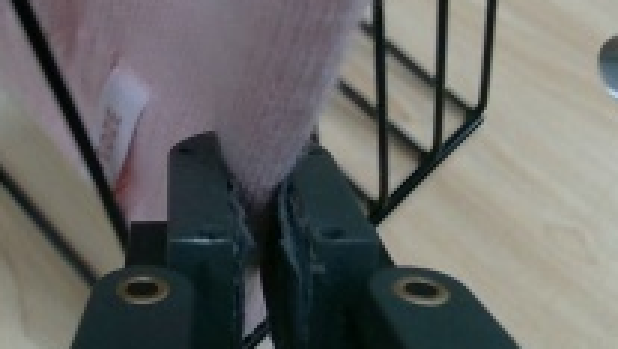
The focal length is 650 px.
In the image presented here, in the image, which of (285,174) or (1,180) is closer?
(285,174)

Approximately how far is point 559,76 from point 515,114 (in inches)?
1.30

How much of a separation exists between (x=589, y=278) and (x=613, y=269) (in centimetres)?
1.1

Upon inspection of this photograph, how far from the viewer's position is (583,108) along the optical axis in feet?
0.960

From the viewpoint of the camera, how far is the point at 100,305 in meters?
0.065

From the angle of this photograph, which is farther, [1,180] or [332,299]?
[1,180]

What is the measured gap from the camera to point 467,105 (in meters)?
0.274

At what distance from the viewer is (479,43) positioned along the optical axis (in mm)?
294

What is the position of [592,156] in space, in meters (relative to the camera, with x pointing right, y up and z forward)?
(0.110, 0.008, 0.282)

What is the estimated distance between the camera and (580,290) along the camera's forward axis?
25.2 cm

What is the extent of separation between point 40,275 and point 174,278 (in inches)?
5.88

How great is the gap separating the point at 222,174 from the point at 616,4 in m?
0.292

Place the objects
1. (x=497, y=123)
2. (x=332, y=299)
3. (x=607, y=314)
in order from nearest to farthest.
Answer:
(x=332, y=299), (x=607, y=314), (x=497, y=123)

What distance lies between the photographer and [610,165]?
0.282 metres

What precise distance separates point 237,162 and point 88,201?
140mm

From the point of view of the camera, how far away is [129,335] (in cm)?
6.1

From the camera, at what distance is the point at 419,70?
10.92 inches

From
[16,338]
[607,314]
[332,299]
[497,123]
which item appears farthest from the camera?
[497,123]

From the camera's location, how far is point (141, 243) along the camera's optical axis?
8.5 cm

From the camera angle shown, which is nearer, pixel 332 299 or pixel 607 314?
pixel 332 299

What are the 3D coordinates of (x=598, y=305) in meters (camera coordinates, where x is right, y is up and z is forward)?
(0.099, -0.046, 0.251)

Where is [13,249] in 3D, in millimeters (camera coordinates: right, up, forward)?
(-97, -25, 201)

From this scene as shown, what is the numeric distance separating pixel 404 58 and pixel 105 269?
0.150 m
